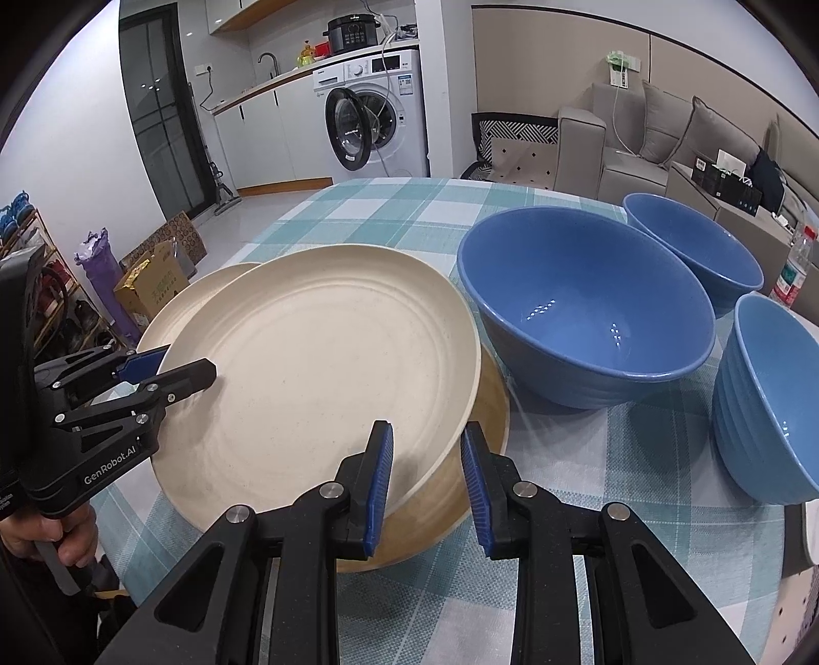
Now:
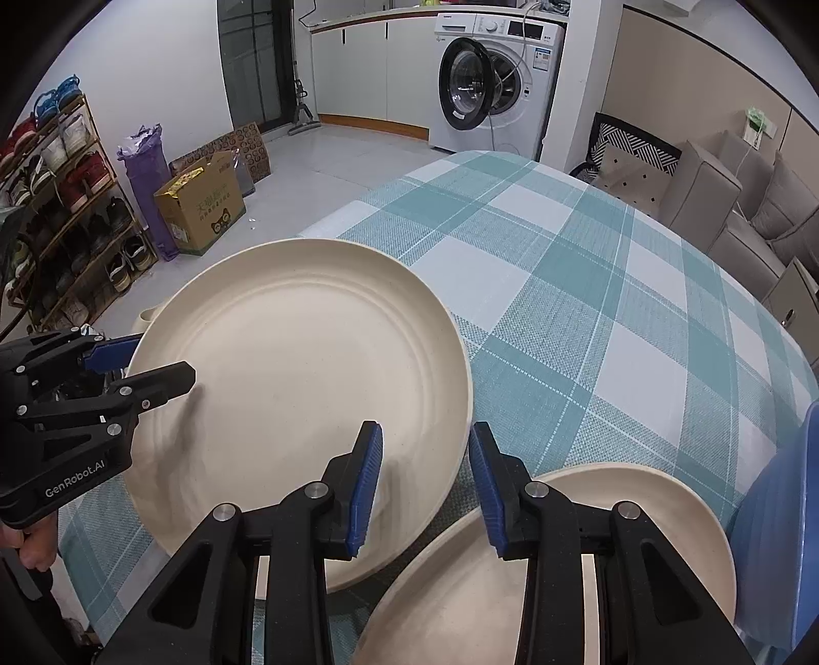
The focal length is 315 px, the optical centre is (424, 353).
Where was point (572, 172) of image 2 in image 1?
[463, 175]
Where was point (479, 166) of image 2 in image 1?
[327, 197]
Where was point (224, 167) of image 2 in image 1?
[166, 255]
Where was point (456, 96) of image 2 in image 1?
[345, 141]
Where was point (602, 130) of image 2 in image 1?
[483, 128]
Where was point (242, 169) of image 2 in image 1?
[181, 254]
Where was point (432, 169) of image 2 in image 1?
[296, 210]
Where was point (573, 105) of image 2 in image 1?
[443, 116]
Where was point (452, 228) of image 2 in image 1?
[298, 240]
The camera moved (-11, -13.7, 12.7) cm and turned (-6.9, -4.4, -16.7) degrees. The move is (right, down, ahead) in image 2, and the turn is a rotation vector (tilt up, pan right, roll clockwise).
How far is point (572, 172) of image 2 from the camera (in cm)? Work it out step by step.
In image 1: (463, 175)
Lens distortion: too large to triangulate
Depth by eye ≈ 125.6 cm
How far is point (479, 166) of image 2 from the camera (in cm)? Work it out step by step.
In image 1: (327, 197)
Lens distortion: too large to triangulate
Depth by eye ≈ 34.0 cm
